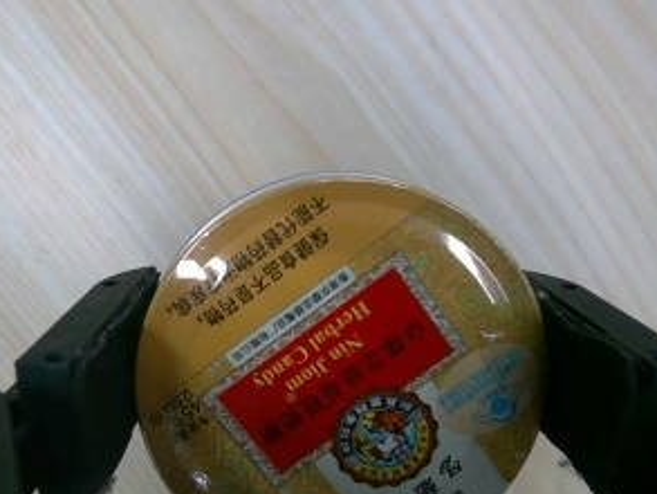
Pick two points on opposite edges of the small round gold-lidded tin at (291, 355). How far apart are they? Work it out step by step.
Physical size ~ 6.1 cm
Endpoints: (137, 355), (541, 355)
Size in pixels = 541 - 137 = 404 px
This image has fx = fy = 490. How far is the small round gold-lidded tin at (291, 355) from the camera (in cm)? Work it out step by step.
Depth = focal length * physical size / size in pixels = 490 * 6.1 / 404 = 7.4 cm
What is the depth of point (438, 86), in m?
0.143
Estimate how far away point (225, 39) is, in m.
0.137
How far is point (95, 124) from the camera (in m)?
0.137
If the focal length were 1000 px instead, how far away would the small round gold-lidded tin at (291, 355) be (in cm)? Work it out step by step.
Depth = focal length * physical size / size in pixels = 1000 * 6.1 / 404 = 15.1 cm
